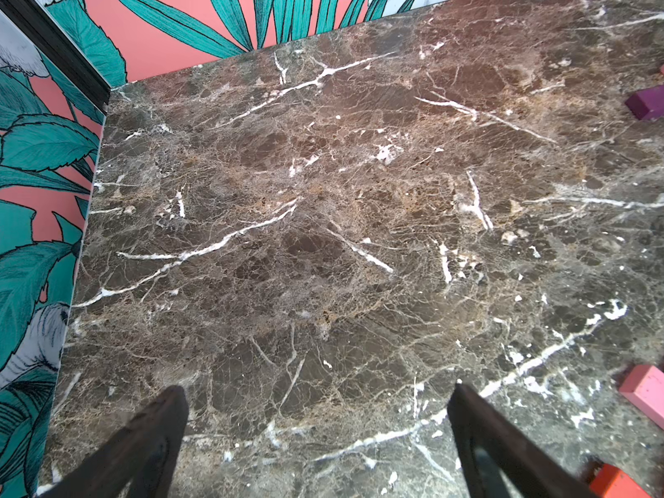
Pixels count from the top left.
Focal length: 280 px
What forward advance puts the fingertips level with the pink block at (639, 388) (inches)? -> Around 3.2 inches to go.
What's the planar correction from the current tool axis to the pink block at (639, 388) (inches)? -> Move the gripper 9.9 inches to the right and 4.1 inches down.
